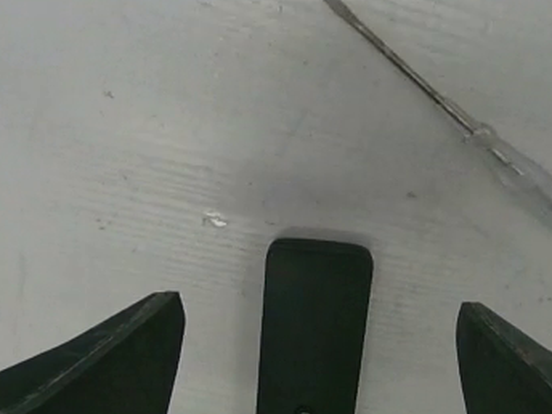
Only counting the approach direction, the stiff remote control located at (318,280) is forward of the fingertip plane by 50 mm.
